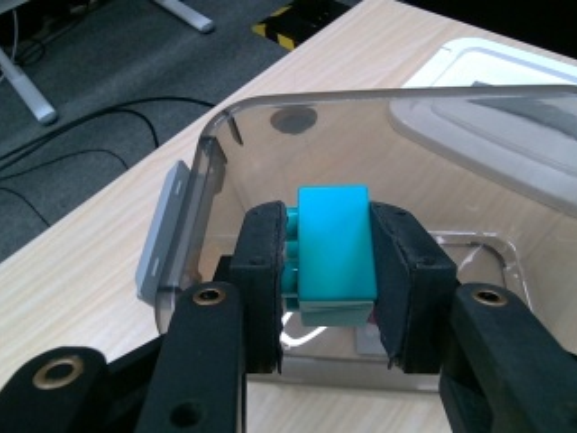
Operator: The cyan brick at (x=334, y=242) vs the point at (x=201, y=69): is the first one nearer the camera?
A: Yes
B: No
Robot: A
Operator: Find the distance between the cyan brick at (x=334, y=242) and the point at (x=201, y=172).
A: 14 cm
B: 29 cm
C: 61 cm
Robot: A
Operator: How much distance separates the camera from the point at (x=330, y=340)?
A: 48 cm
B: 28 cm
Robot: B
